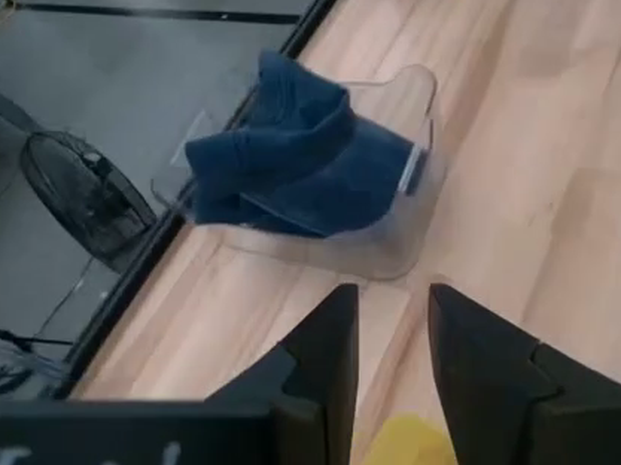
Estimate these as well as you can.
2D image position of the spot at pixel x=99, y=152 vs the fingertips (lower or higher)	higher
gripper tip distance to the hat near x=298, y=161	29.5cm
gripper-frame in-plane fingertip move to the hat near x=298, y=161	left by 5.4cm / down by 2.9cm
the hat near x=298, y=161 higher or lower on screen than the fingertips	higher
